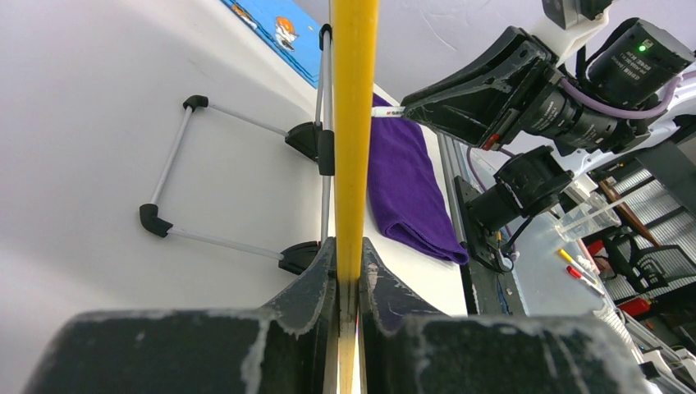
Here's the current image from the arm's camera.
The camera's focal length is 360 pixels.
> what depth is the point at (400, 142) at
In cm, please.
Close to 54.0 centimeters.
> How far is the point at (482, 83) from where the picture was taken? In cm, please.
About 31.1 centimeters.
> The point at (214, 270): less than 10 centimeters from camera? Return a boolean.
False
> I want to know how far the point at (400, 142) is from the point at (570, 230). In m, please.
Somewhere around 0.637 meters.
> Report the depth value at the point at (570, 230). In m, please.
Close to 0.912 meters.
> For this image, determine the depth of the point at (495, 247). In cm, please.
55.7 centimeters from the camera.
